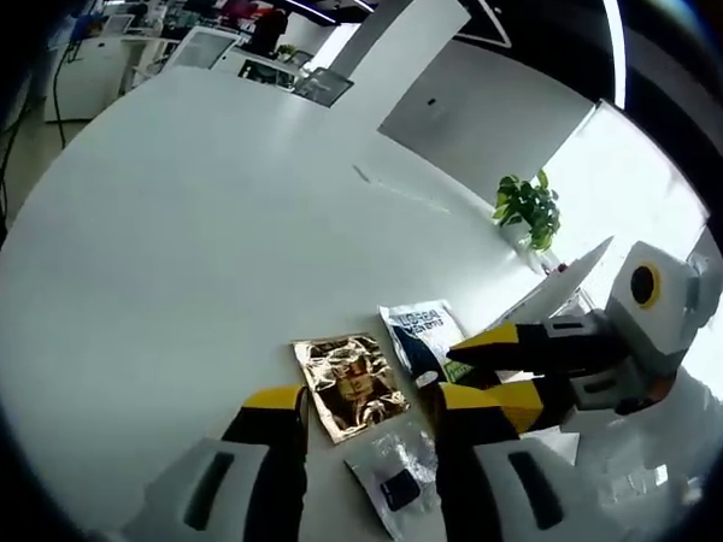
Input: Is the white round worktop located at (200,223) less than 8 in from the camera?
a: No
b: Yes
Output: b
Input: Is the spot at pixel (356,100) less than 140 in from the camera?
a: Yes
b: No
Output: a
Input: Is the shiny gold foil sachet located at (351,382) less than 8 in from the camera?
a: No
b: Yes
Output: b
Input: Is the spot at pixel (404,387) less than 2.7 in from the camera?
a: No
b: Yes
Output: a
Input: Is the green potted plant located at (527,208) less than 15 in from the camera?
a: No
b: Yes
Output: a
